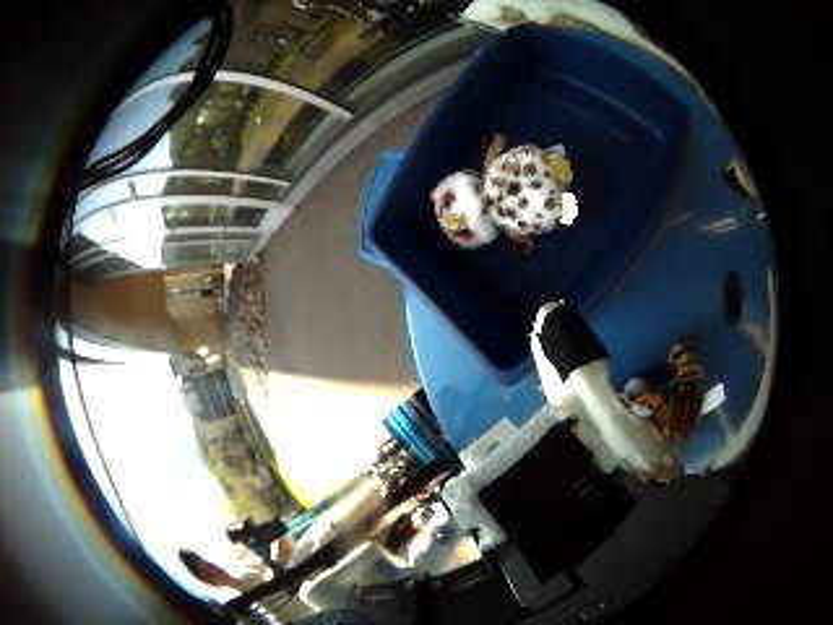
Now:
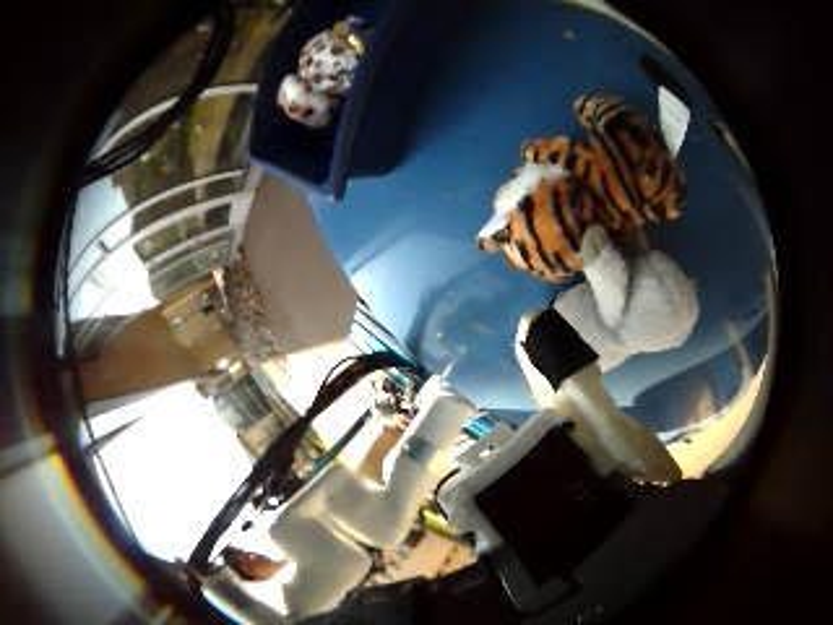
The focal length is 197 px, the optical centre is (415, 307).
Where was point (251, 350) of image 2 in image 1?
[234, 349]
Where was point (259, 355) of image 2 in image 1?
[240, 357]
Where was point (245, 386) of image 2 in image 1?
[216, 380]
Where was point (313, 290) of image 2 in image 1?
[323, 324]
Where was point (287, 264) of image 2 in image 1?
[304, 289]
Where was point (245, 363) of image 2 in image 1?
[224, 359]
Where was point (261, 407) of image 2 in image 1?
[225, 407]
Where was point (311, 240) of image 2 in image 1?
[337, 278]
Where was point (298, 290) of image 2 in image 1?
[306, 317]
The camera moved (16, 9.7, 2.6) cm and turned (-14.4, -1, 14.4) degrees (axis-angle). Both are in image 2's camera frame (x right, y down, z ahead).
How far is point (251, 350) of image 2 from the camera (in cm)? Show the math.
Same point in image 1: (234, 349)
Lens distortion: too large to triangulate
Depth ≈ 450.0 cm
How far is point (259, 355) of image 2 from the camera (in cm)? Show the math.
Same point in image 1: (240, 357)
Lens distortion: too large to triangulate
Depth ≈ 463.8 cm
